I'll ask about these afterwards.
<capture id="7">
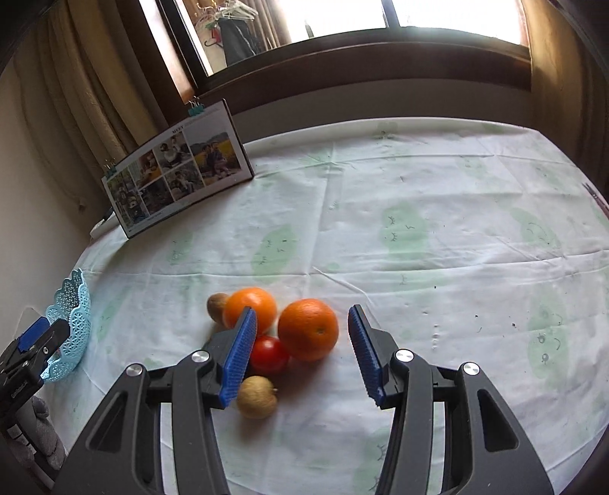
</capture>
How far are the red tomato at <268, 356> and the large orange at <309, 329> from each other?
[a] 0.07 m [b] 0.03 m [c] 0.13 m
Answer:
[b]
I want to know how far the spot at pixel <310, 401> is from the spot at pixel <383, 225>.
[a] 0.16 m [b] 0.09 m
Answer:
[a]
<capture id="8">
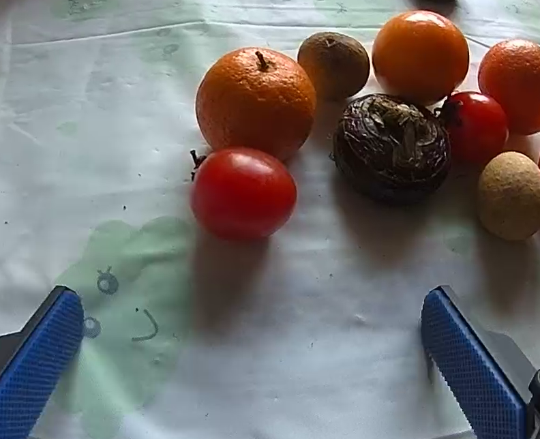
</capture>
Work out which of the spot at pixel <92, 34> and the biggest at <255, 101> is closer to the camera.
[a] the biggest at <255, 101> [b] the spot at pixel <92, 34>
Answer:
[a]
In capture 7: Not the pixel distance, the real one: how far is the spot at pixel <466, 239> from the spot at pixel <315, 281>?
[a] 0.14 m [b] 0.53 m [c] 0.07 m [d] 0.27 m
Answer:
[a]
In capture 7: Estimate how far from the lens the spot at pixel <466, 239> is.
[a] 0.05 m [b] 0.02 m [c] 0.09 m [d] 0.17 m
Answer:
[d]
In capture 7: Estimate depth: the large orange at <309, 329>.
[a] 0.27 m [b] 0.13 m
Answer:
[b]
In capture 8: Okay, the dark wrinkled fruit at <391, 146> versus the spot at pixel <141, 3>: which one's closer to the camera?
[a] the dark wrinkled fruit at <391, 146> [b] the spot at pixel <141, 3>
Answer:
[a]
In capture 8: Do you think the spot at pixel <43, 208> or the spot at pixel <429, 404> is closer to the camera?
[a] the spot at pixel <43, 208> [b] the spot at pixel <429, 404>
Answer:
[b]
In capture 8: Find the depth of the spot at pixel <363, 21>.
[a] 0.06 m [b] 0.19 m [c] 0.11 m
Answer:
[b]
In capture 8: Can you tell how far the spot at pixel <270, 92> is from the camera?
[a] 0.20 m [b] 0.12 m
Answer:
[b]
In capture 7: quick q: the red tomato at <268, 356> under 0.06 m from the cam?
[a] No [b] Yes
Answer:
[a]
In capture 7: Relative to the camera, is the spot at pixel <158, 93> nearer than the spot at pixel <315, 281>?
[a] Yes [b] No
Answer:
[b]
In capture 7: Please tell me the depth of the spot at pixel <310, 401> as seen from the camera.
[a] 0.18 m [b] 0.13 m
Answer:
[b]
